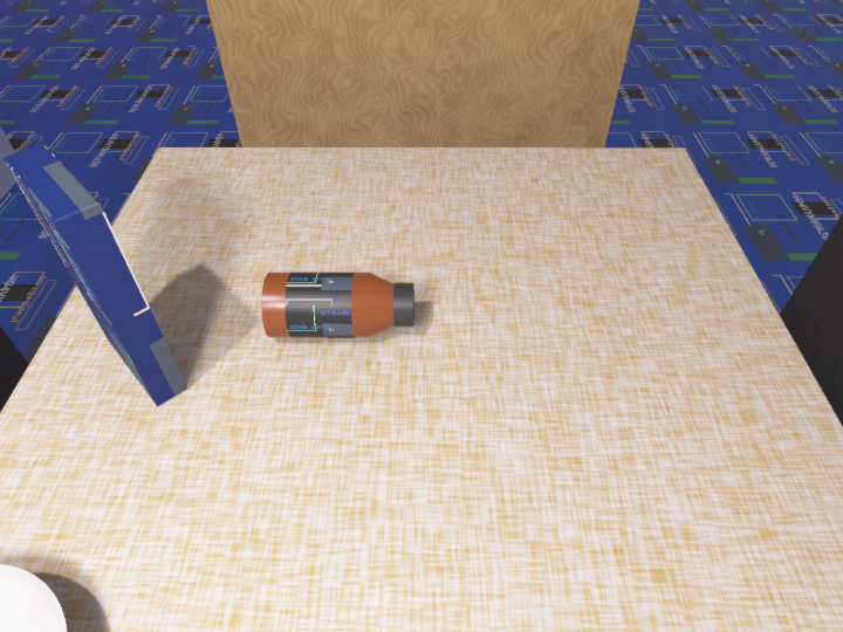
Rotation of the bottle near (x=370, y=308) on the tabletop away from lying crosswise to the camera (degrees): 0
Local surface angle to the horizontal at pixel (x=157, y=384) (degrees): 90
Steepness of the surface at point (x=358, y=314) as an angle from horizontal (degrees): 61
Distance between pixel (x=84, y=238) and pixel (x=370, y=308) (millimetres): 164
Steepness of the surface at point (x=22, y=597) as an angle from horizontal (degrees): 47
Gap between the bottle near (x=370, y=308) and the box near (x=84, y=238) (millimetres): 57
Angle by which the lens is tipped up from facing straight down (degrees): 44
